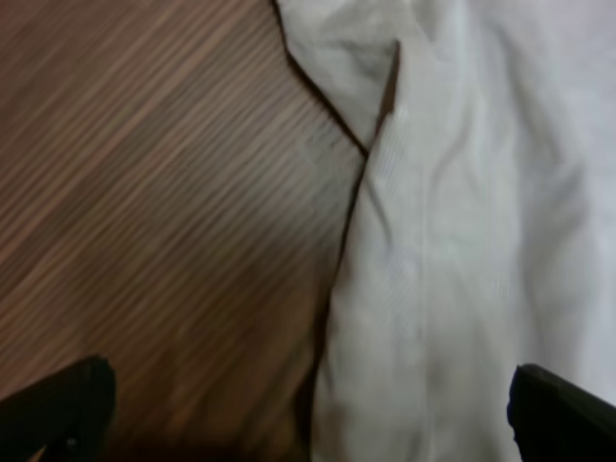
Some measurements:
Input: If the hand keeps moving straight where it points, how far until the fingertips are level with the beige hem at [416, 257]?
Output: About 7.6 cm.
Input: For alignment with the beige hem at [416, 257], what lateral step should the arm take?
Output: Right 4.2 cm.
